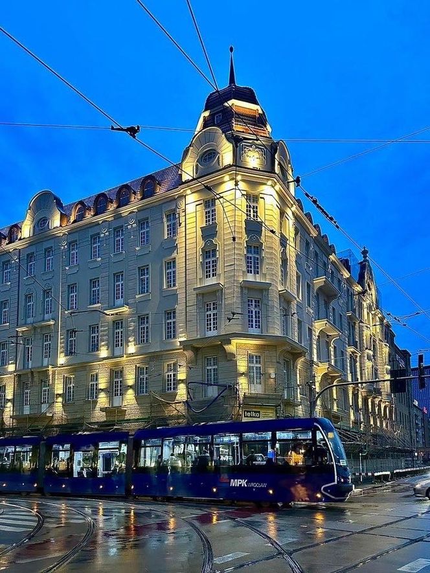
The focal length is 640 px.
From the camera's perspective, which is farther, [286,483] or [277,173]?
[277,173]

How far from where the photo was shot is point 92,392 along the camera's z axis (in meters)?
41.6

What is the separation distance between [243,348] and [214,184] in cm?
979

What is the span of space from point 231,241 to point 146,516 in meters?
19.1

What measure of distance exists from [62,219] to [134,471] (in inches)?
928

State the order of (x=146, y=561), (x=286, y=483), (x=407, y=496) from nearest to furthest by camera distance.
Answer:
(x=146, y=561) → (x=286, y=483) → (x=407, y=496)

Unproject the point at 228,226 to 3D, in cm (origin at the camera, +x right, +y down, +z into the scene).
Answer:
(77, -345, 3681)

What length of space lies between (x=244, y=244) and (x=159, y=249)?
6.34 metres

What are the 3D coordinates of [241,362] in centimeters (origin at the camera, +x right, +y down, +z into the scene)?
(147, 416, 3484)

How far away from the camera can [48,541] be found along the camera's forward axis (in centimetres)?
1459

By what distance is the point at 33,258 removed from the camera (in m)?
48.1

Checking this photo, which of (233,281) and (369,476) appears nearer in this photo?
(233,281)

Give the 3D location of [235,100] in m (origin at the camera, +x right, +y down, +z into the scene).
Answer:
(1.29, -11.78, 40.12)

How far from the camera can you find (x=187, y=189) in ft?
128

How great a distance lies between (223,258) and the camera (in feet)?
120

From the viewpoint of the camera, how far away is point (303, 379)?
40531mm

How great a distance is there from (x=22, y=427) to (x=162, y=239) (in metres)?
17.0

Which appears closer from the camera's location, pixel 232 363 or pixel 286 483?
pixel 286 483

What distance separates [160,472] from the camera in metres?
28.2

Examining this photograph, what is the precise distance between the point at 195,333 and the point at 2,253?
71.1ft

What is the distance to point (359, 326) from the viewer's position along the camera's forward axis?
5984cm

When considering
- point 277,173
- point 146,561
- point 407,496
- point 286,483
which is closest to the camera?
point 146,561

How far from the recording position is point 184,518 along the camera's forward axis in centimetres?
1956
